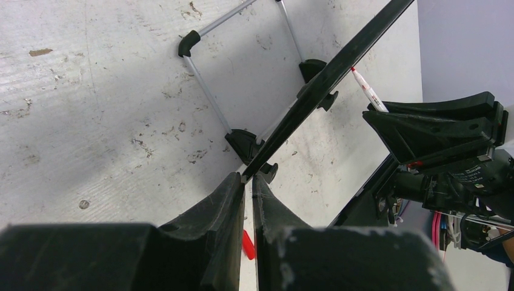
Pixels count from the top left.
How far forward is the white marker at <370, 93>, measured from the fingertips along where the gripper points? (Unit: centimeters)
~16.9 centimeters.

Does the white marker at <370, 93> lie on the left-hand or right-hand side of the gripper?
Right.

